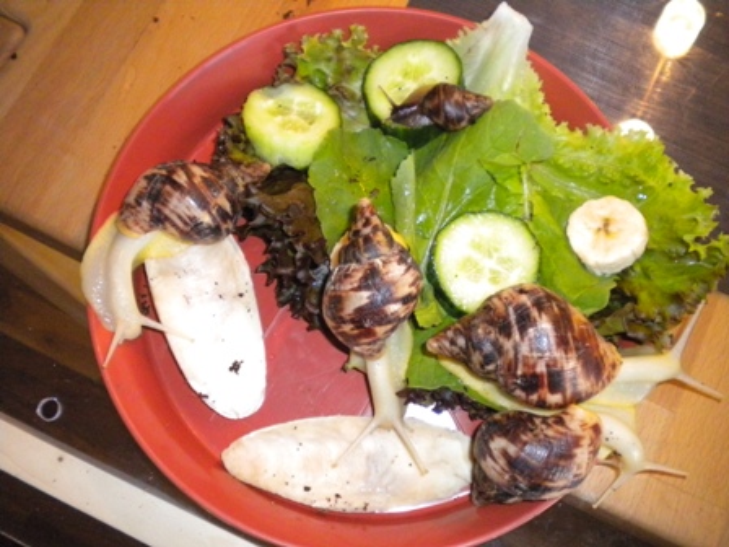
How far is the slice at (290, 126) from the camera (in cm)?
41.5
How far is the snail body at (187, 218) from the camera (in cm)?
39.4
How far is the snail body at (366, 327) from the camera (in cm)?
38.9
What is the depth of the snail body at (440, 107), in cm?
39.7
